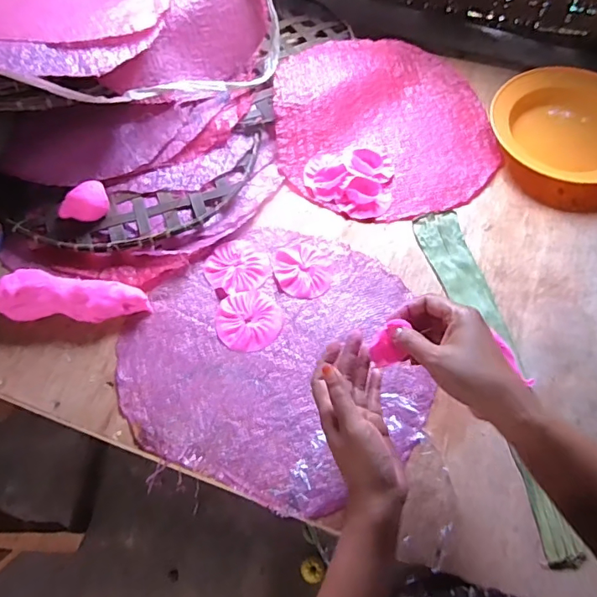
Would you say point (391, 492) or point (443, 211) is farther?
point (443, 211)

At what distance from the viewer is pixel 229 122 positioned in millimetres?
710

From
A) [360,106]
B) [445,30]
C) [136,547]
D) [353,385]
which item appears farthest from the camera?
[136,547]

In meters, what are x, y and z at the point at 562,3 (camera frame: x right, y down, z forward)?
(0.438, -0.490, 0.828)

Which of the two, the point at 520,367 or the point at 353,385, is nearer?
the point at 353,385

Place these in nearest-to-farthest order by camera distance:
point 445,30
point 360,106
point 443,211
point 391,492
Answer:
point 391,492
point 443,211
point 360,106
point 445,30

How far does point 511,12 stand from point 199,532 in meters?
1.365

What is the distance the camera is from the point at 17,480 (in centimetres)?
140.2

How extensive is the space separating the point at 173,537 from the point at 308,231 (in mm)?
1027

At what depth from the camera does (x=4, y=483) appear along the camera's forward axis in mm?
1400

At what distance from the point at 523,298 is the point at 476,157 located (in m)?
0.234

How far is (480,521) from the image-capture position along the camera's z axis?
491mm

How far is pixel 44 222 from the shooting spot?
64.9 cm

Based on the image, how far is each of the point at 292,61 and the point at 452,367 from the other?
56.2 centimetres

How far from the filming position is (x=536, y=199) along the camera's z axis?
2.288 feet

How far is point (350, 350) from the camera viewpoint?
480 mm

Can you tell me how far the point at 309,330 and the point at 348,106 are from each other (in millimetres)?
369

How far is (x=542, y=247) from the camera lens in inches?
25.58

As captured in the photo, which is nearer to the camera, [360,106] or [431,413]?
[431,413]

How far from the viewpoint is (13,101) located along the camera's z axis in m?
0.608

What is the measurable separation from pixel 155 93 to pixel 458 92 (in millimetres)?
461

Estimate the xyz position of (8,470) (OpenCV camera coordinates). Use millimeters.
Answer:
(-819, 487, 1408)

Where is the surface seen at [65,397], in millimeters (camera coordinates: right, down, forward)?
(-260, 110, 557)
